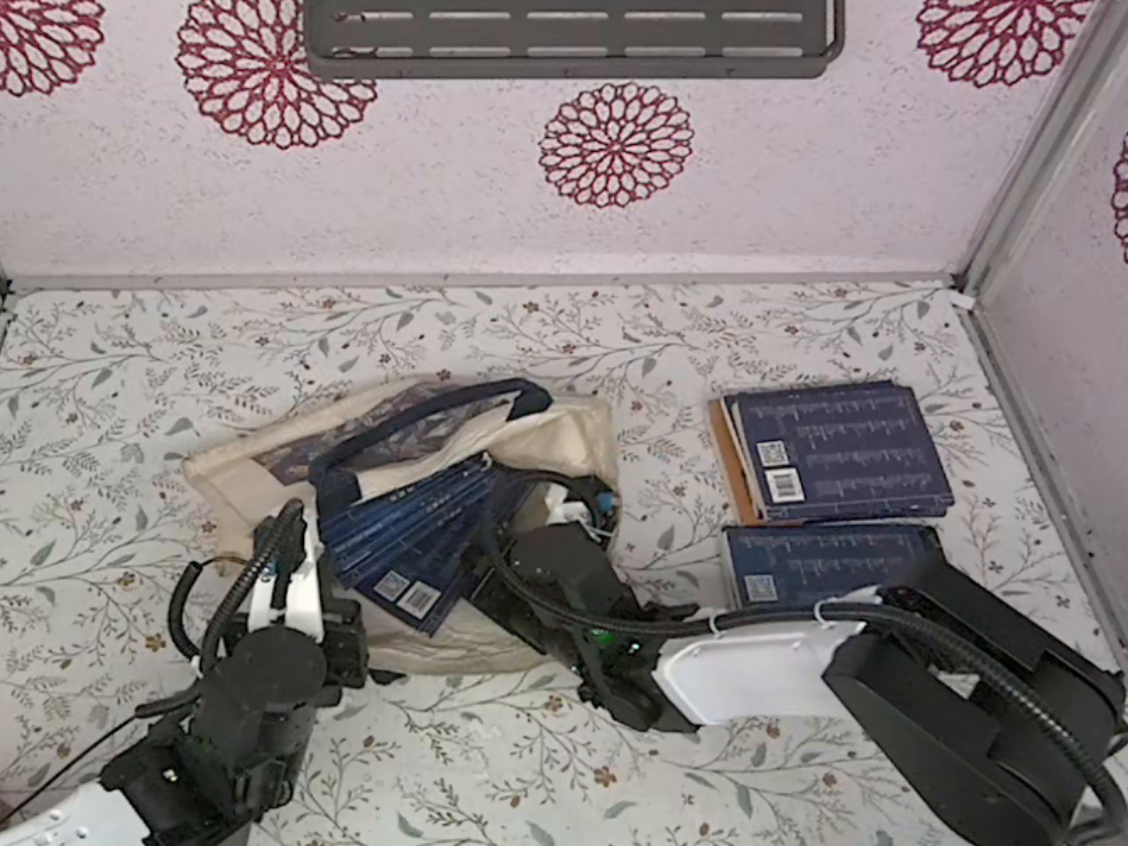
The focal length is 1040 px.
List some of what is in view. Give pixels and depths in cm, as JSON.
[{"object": "blue grid cover book", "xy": [864, 450], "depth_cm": 101.4}]
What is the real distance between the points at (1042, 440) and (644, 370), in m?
0.449
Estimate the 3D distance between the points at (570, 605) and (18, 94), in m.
0.783
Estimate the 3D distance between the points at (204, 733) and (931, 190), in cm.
100.0
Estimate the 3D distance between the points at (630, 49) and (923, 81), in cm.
35.1
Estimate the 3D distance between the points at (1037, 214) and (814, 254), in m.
0.240
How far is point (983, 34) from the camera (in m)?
1.040
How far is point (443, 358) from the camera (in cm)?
116.7
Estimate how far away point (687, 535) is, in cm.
102.1
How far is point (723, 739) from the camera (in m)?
0.894
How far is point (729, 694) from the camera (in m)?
0.642
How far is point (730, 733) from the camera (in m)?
0.895
